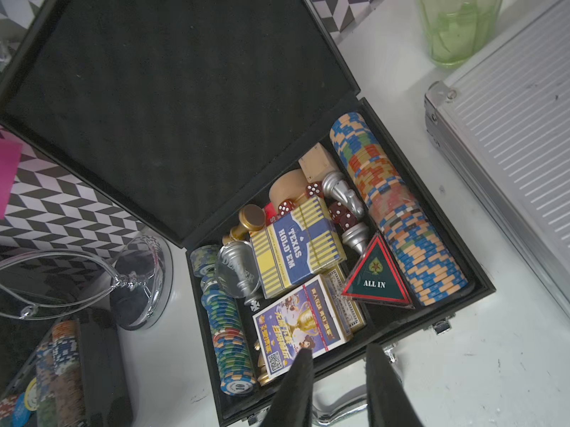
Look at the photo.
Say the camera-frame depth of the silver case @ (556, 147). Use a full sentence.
The silver case @ (556, 147) appears at a camera distance of 123 mm.

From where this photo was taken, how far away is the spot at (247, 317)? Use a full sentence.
The camera is separated from the spot at (247, 317) by 275 mm.

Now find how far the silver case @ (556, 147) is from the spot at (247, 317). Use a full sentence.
distance from the spot at (247, 317) to the silver case @ (556, 147) is roughly 291 mm

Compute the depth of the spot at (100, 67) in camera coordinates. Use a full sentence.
From the viewpoint of this photo, the spot at (100, 67) is 231 mm away.

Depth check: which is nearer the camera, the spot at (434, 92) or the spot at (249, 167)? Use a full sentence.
Looking at the spot at (434, 92) and the spot at (249, 167), the camera sits closer to the spot at (434, 92).

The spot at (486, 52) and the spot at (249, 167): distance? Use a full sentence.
The 3D distance between the spot at (486, 52) and the spot at (249, 167) comes to 228 mm.

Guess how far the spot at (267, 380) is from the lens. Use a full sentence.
From the viewpoint of this photo, the spot at (267, 380) is 76 mm away.

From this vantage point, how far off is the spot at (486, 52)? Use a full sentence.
Along the camera's viewing axis, the spot at (486, 52) is 155 mm out.

